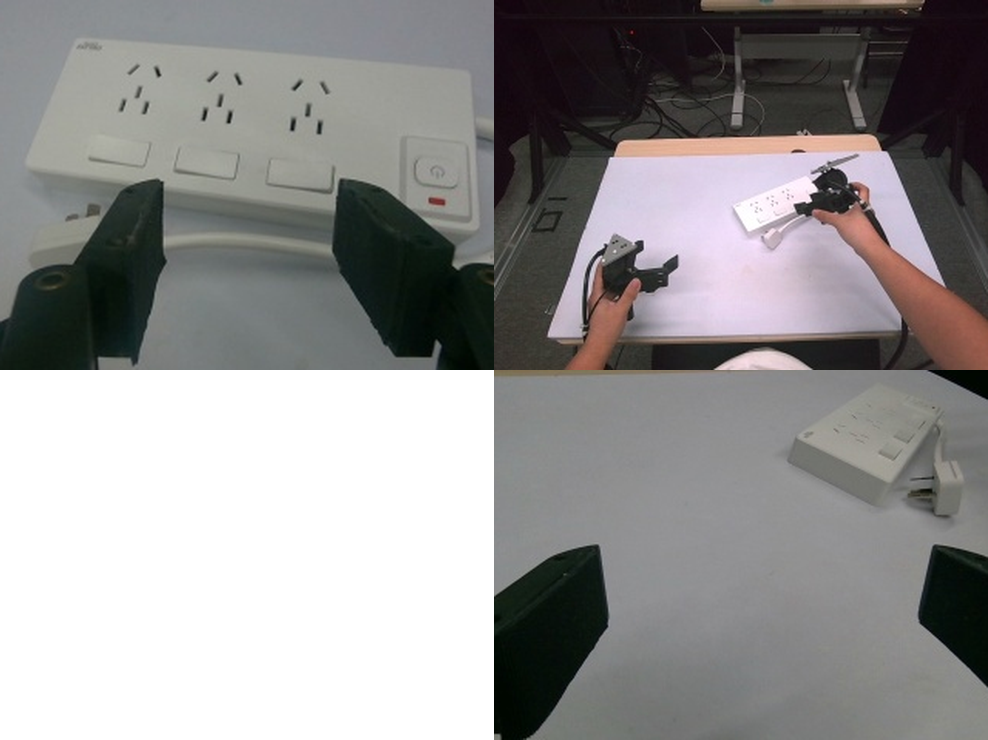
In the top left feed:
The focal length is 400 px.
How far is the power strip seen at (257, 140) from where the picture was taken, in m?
It's about 0.189 m away.
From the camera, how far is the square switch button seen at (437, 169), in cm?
About 17.1 cm.
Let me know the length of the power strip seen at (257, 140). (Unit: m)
Roughly 0.210 m at its longest.
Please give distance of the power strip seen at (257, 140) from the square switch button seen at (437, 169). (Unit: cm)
8.0 cm or so.
